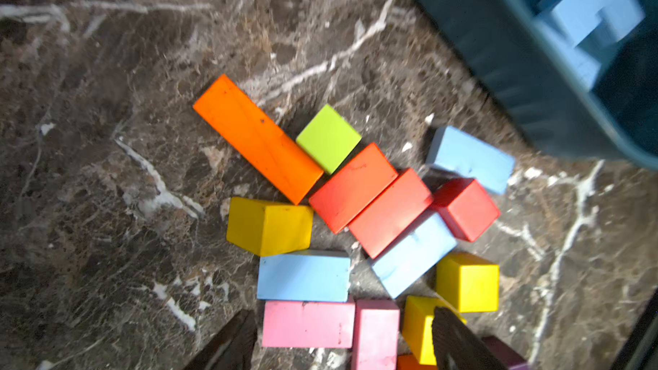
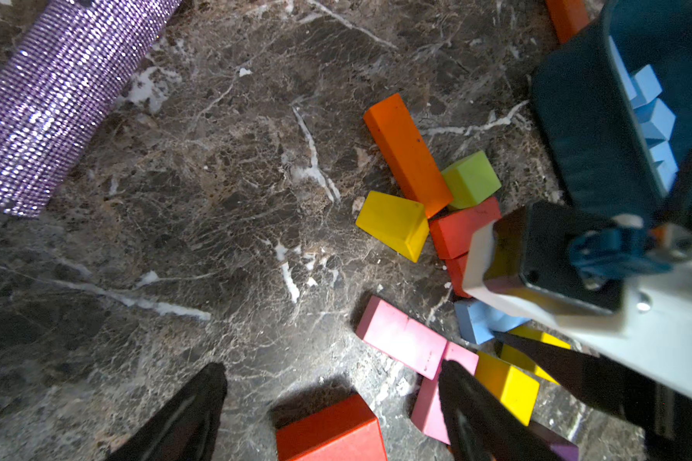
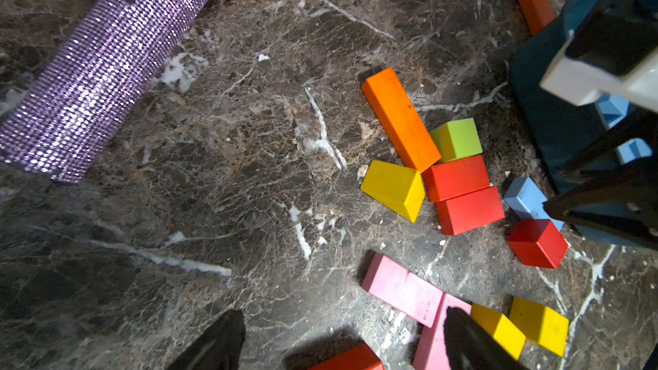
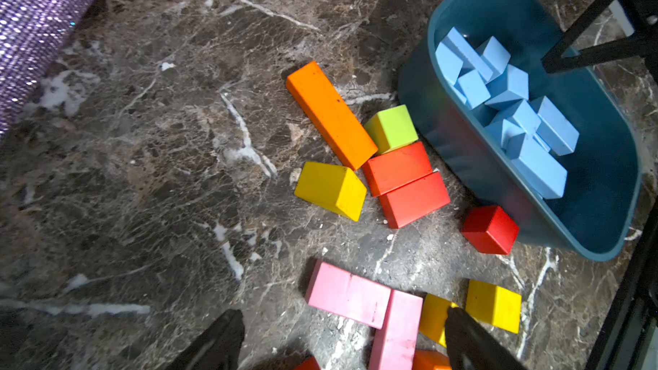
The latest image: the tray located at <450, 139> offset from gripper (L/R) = 9.3 centimetres to the right.
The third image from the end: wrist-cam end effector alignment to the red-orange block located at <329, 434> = 0.1 centimetres to the right, then 7.8 centimetres down.
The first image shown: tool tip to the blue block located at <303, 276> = 7.0 centimetres.
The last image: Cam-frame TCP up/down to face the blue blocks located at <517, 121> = Up.
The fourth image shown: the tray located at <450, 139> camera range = 20.4 centimetres.
